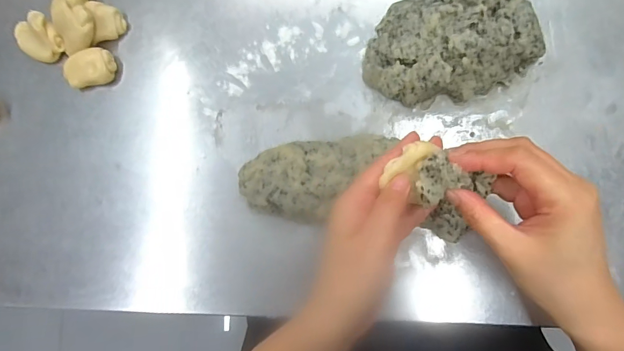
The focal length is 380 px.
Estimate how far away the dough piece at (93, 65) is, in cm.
36.5
